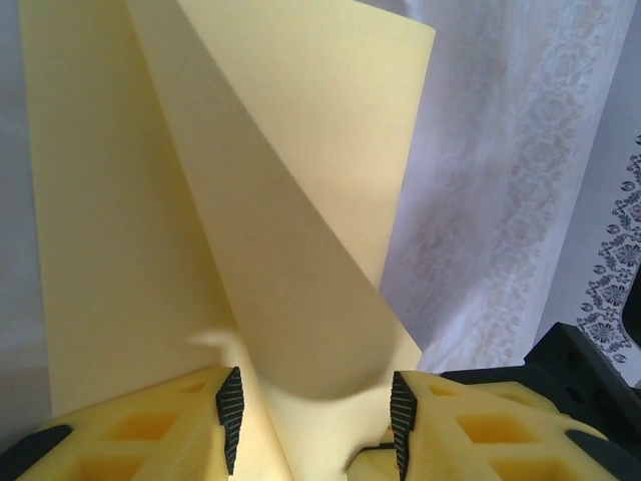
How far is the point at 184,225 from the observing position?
7.5 centimetres

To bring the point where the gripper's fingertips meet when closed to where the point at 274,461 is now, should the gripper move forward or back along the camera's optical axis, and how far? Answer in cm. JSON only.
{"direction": "forward", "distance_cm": 2.7}

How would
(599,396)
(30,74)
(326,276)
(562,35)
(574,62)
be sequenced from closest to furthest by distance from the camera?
(30,74)
(326,276)
(599,396)
(562,35)
(574,62)

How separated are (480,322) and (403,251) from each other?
15.9 centimetres

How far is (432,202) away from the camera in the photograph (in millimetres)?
160

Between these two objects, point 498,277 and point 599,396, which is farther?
point 498,277

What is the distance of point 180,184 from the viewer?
7.2cm

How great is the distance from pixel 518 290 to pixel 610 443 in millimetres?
323

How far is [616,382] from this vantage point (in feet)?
0.428

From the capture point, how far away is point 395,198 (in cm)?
13.4

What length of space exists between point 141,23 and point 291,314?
69mm

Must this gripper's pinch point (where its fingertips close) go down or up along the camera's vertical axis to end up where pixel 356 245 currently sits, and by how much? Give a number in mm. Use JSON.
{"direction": "up", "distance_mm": 34}

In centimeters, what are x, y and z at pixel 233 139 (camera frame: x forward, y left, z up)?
(7.7, 1.6, 2.0)

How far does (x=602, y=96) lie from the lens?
42.3 centimetres

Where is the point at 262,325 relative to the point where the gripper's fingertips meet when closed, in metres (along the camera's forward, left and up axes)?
(0.003, 0.013, 0.014)

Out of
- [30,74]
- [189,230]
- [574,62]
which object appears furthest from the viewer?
[574,62]

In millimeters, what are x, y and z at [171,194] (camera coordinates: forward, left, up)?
(71, 26, 9)

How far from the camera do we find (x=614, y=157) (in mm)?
517

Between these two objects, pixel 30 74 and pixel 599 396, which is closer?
pixel 30 74

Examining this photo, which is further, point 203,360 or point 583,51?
point 583,51

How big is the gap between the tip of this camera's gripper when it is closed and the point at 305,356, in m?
0.014

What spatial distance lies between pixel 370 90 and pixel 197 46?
53mm

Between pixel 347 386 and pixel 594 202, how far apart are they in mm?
573

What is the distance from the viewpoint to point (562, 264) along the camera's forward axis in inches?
22.56

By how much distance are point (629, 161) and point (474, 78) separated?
1.621 ft

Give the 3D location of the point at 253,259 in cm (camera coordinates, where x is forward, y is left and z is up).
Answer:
(8.9, 1.4, -0.3)

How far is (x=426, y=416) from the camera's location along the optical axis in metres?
0.072
